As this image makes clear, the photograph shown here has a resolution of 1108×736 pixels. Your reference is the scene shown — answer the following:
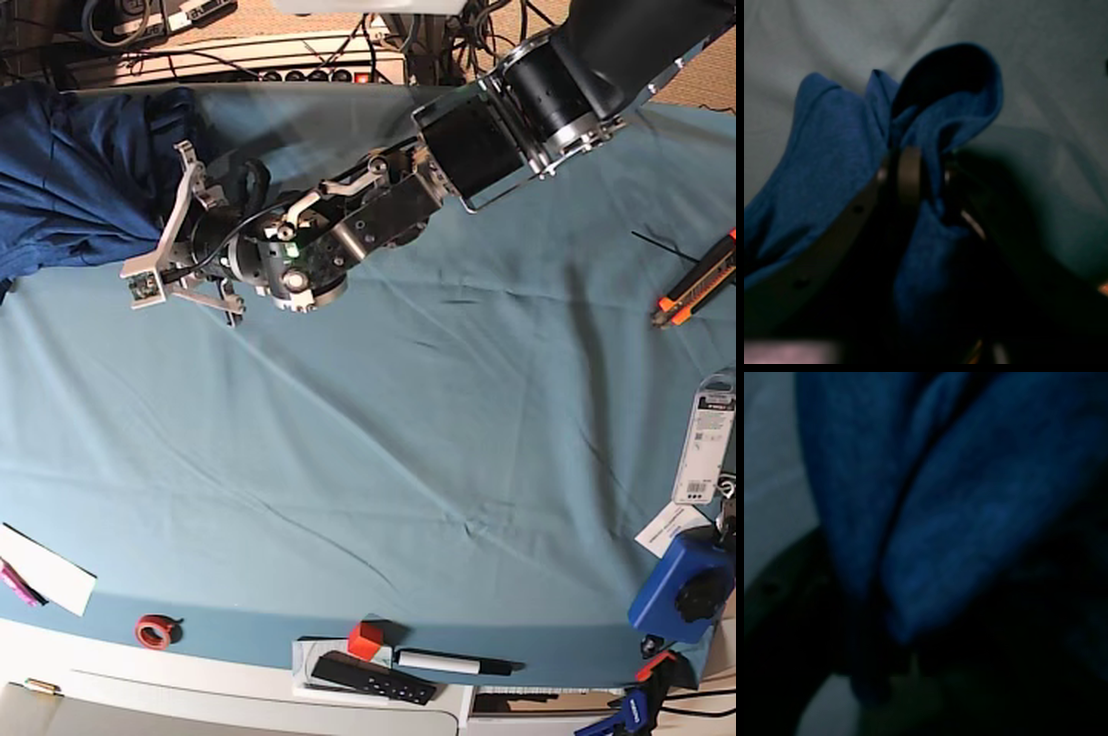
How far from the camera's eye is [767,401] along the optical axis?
12.3cm

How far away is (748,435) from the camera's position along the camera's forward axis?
12.0cm

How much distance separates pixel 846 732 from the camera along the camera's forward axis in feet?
0.38

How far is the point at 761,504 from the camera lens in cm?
11.9

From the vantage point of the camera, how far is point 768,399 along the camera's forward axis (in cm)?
12.3

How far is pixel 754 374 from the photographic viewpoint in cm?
12.3

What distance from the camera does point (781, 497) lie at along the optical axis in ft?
0.40
